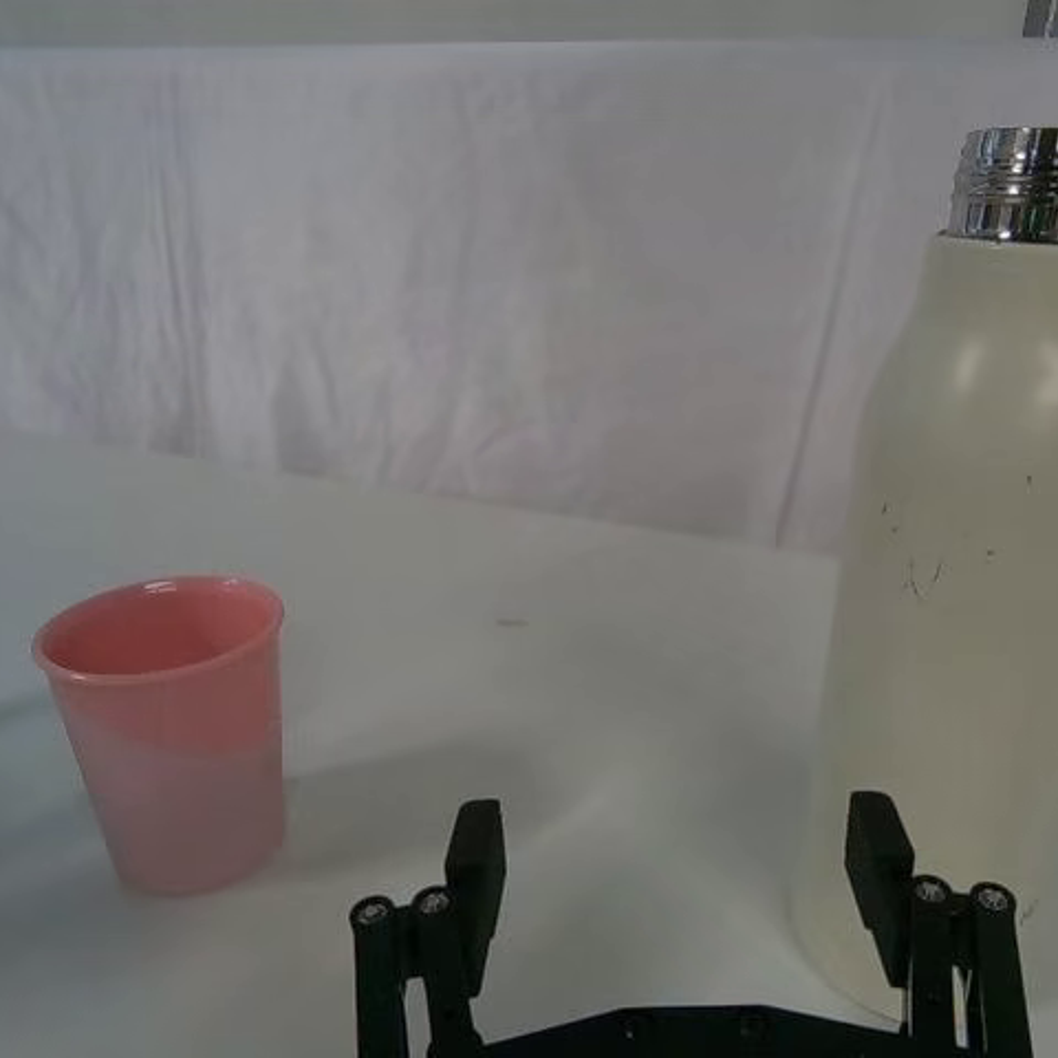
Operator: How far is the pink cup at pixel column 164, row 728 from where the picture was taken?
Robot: 24.1 centimeters.
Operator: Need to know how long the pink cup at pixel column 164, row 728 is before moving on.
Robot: 9.9 centimeters.
